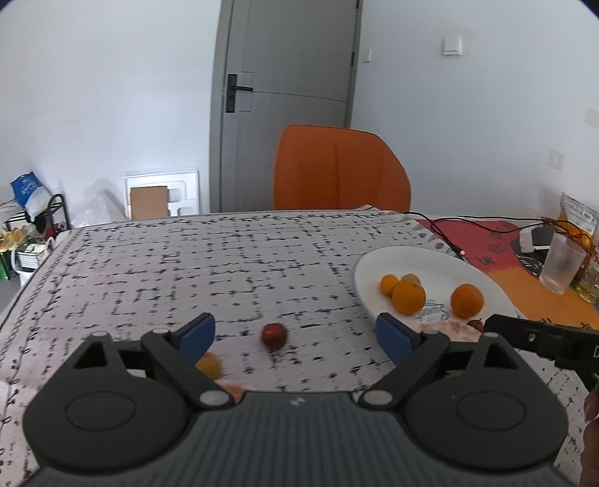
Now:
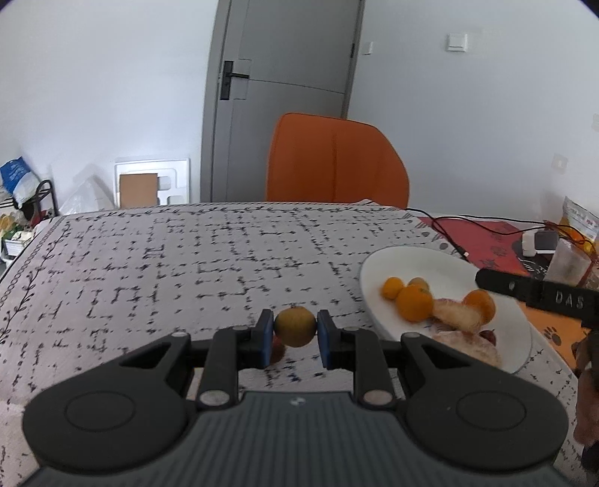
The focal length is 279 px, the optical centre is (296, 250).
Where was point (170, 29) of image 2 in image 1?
[174, 44]
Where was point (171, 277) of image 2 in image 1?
[187, 279]
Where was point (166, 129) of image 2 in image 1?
[174, 143]
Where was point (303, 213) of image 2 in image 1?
[306, 220]
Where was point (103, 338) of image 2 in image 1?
[128, 331]
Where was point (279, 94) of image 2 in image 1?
[282, 105]
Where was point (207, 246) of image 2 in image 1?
[218, 252]
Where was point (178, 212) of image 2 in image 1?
[191, 222]
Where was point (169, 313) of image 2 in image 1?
[186, 309]
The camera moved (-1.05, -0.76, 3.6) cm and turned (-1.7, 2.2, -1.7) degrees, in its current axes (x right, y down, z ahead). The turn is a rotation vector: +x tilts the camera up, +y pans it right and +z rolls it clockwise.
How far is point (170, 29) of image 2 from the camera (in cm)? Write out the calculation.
In image 1: (174, 44)
Lens distortion: too large to triangulate
Depth by eye ≈ 104.0 cm
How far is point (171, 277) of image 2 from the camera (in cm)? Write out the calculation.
In image 1: (187, 279)
Lens distortion: too large to triangulate
Depth by eye ≈ 27.1 cm
